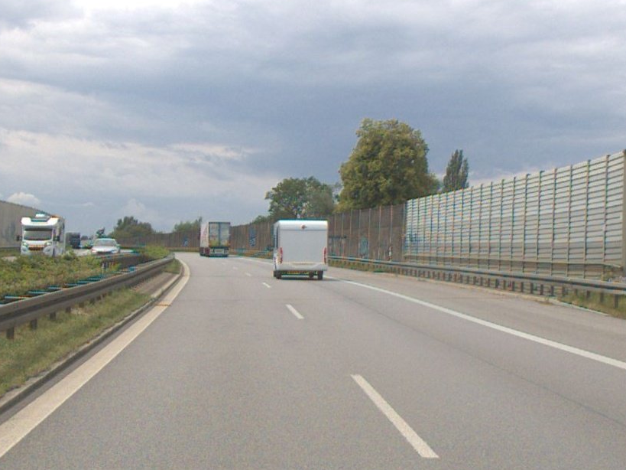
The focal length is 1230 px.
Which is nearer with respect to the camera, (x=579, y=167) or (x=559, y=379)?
(x=559, y=379)

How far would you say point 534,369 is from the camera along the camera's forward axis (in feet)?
54.4

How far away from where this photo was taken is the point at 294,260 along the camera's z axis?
55.8 meters

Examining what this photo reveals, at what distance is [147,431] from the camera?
1046 cm

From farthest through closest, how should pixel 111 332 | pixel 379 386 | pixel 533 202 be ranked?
pixel 533 202
pixel 111 332
pixel 379 386

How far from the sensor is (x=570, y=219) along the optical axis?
41.7 m

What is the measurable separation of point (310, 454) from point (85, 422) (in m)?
2.47

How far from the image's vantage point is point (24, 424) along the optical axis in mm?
10628

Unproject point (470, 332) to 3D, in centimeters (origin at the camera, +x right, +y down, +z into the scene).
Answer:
(303, 179, 2386)

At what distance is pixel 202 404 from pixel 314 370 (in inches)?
150

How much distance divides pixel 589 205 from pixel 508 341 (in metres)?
18.9

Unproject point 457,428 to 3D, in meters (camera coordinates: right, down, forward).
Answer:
(1.28, 1.63, 10.96)

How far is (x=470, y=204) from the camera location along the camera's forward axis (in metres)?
57.9

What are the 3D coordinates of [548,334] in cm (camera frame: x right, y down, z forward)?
(451, 181, 2378)

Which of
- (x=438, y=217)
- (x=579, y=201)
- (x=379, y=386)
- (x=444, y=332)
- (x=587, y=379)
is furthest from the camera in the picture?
(x=438, y=217)

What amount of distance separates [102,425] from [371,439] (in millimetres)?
2383

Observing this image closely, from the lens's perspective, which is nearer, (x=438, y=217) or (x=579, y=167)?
(x=579, y=167)

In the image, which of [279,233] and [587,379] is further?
[279,233]

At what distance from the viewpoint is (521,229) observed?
159 feet

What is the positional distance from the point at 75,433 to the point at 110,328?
38.6ft

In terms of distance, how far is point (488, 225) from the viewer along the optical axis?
54.0 metres

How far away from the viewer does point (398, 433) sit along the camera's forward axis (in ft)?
34.2

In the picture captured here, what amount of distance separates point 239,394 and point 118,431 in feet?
9.64
